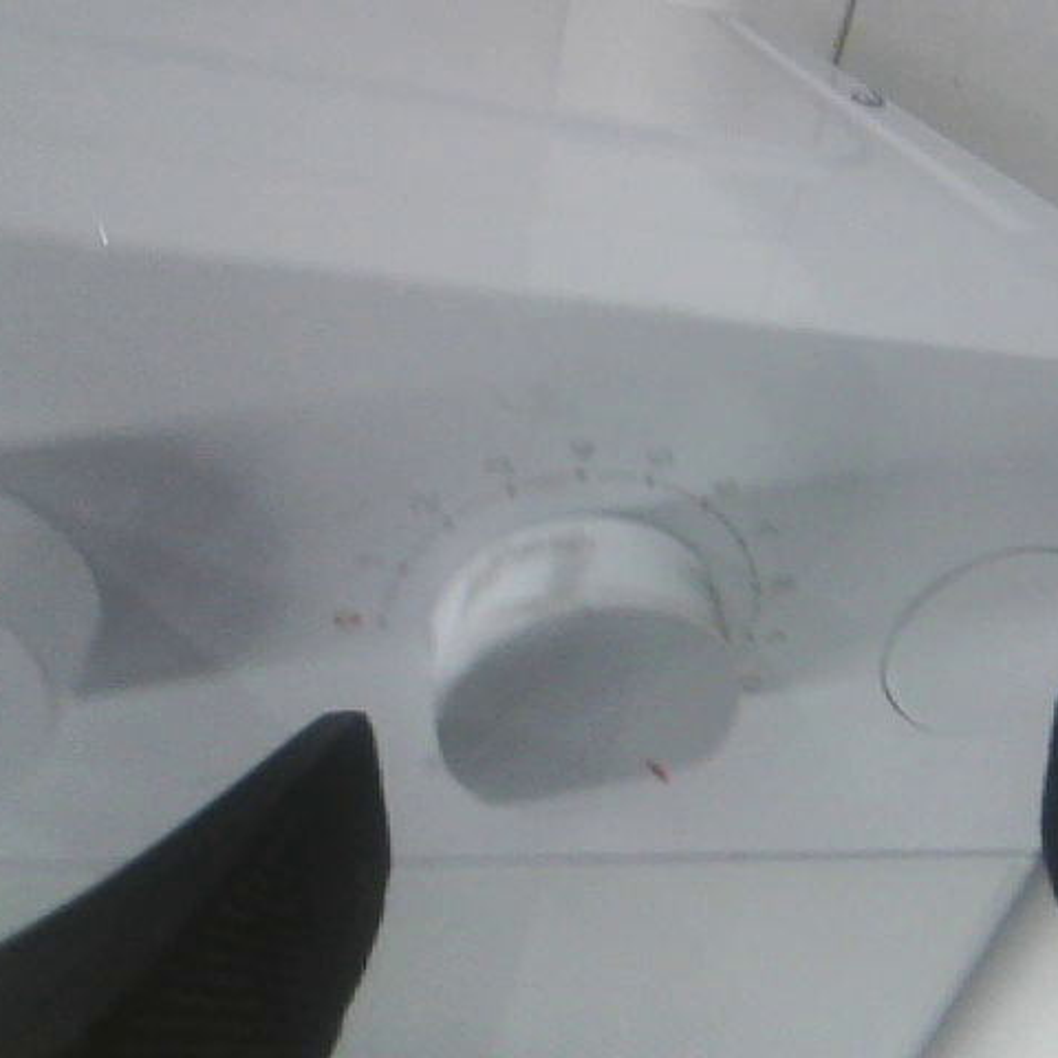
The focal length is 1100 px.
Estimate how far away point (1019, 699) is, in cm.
15.7
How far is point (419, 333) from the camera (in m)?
0.114
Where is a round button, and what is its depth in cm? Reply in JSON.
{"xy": [585, 673], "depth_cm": 12.3}
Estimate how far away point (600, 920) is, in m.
0.174
